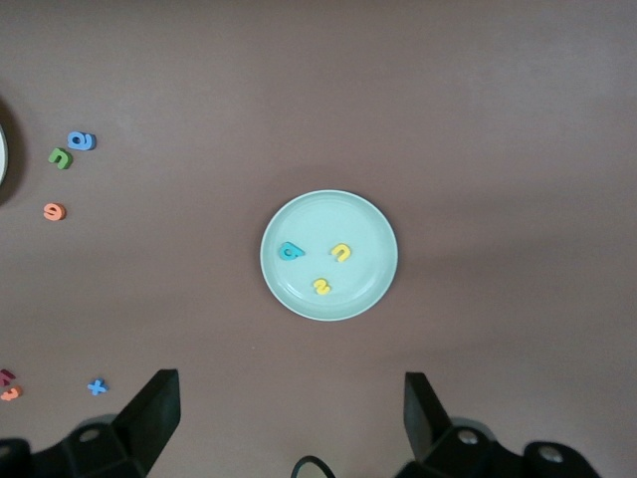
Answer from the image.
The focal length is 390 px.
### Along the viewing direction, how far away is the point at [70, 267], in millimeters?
587

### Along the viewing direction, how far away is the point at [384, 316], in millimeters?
608

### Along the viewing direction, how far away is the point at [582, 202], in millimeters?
564

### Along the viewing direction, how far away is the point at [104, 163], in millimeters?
549

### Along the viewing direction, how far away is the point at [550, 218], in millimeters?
570

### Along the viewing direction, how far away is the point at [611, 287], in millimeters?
597

